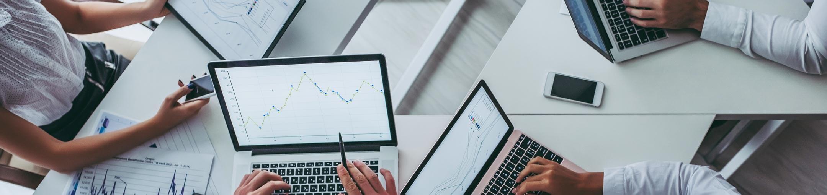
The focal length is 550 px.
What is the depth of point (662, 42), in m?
1.251
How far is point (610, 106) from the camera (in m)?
1.229
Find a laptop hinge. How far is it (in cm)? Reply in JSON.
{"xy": [315, 150], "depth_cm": 120.7}
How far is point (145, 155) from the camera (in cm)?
126.8
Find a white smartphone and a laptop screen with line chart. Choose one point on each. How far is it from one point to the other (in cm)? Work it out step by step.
White smartphone: at (573, 89), depth ~ 124.4 cm
Laptop screen with line chart: at (306, 103), depth ~ 112.2 cm
Offset across the image ~ 57.9 cm
Depth offset = 124.4 - 112.2 = 12.2 cm
Straight-line distance = sqrt(offset across the image**2 + depth offset**2) = sqrt(57.9**2 + 12.2**2) = 59.2 cm
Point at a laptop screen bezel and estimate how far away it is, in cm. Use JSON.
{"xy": [303, 62], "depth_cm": 105.1}
